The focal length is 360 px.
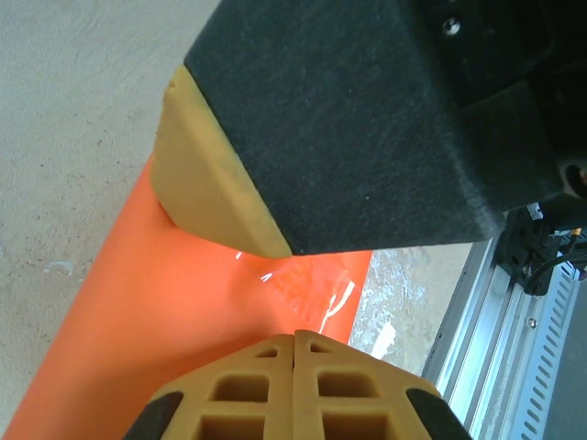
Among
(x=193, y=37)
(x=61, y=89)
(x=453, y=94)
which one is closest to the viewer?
(x=453, y=94)

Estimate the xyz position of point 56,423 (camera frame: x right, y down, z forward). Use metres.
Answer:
(-0.047, 0.041, 0.071)

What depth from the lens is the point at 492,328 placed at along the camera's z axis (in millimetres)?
331

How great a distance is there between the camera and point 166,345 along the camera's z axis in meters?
0.08

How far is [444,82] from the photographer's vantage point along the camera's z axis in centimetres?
5.1

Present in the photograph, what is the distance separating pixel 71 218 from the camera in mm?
214

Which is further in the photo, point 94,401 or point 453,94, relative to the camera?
point 94,401

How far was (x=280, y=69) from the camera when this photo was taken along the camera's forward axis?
0.170 feet

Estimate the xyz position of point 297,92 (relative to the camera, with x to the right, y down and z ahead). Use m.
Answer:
(0.001, -0.018, 0.053)

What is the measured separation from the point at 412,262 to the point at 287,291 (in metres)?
0.24

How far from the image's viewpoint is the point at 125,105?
0.24m

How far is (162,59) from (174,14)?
0.04m

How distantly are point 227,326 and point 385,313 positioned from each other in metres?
0.23

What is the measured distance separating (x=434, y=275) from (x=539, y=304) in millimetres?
140

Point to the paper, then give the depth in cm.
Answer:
[183, 311], 8.4 cm

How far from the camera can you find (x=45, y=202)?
21.1 cm

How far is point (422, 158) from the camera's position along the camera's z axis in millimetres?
53

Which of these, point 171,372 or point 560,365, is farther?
point 560,365
